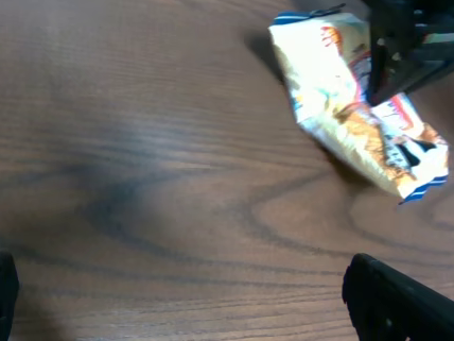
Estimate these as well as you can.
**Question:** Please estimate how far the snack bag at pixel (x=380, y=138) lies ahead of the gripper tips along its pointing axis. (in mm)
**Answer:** I'd say 196 mm.

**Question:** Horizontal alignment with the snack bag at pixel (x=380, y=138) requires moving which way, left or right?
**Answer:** Easy: right.

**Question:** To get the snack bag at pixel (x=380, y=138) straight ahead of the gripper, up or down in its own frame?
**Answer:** Go down.

